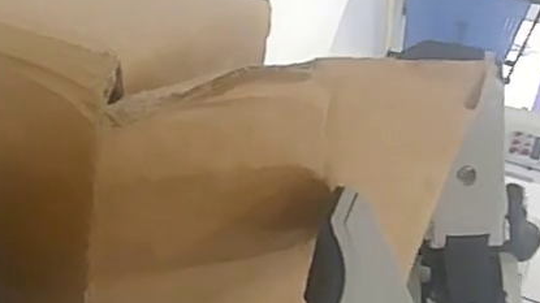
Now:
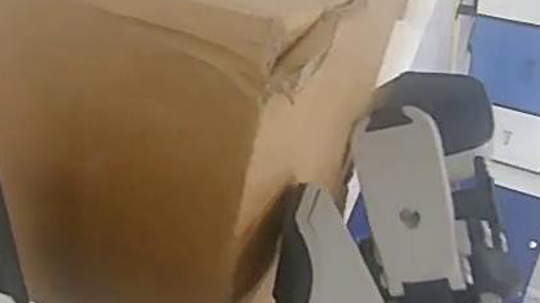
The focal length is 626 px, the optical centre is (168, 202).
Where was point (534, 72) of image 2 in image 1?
[465, 33]
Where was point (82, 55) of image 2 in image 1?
moved
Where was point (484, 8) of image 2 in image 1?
out of view
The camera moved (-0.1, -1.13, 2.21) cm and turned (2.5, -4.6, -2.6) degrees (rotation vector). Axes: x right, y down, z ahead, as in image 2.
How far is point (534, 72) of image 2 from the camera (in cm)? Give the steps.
Same point in image 1: (465, 33)
Lens distortion: too large to triangulate
Depth by eye ≈ 485.7 cm
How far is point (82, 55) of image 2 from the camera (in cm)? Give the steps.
Same point in image 1: it moved, so can't triangulate
Depth by eye ≈ 11.4 cm
